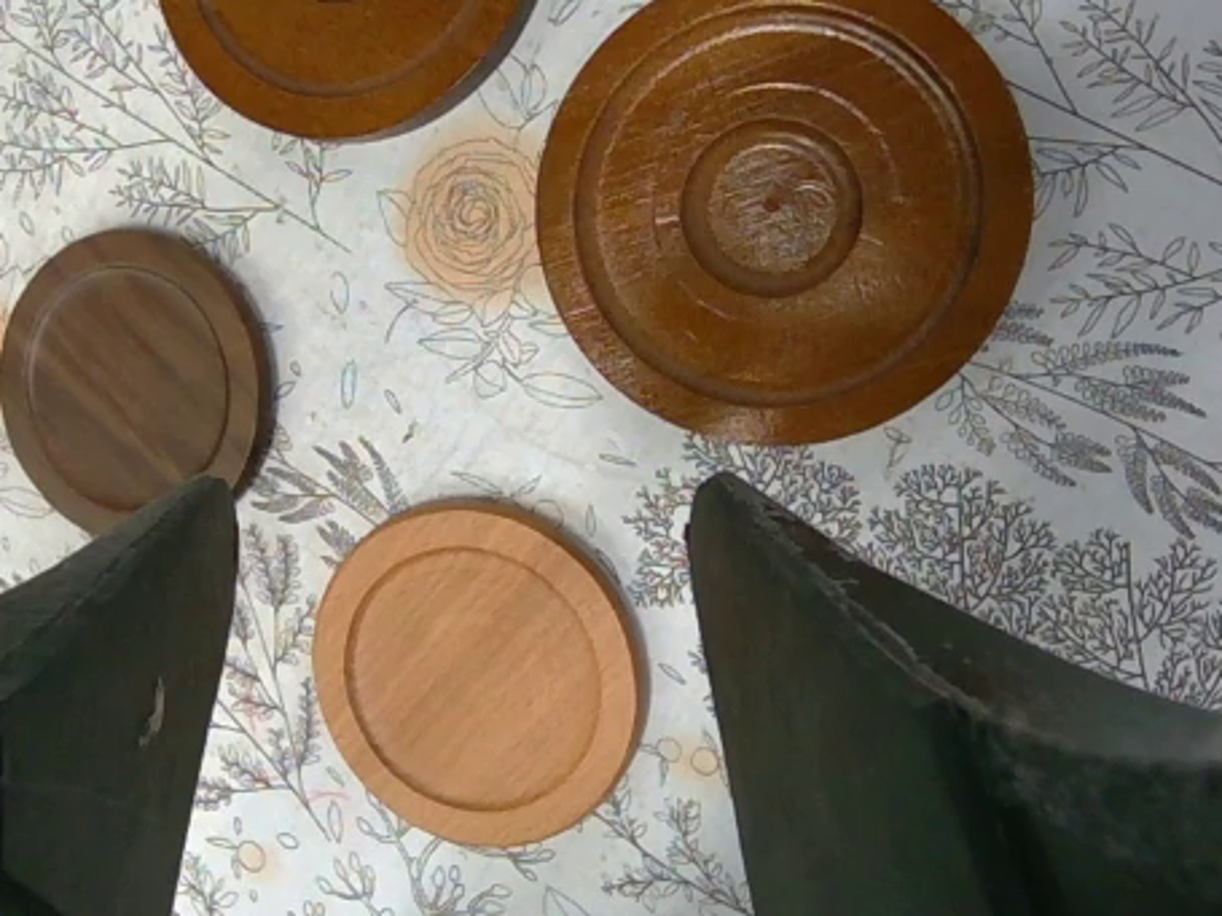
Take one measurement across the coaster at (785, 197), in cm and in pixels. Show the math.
True span ~ 10.7 cm
Edge pixels: (541, 202), (1029, 202)
Apparent span = 1029 - 541 = 488 px
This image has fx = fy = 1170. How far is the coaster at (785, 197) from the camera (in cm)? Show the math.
Distance from the camera = focal length * true span / apparent span = 1170 * 10.7 / 488 = 25.7 cm
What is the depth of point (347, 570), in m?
0.309
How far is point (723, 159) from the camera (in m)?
0.269
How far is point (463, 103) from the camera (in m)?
0.297
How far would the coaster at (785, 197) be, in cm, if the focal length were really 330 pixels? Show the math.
Distance from the camera = focal length * true span / apparent span = 330 * 10.7 / 488 = 7.2 cm
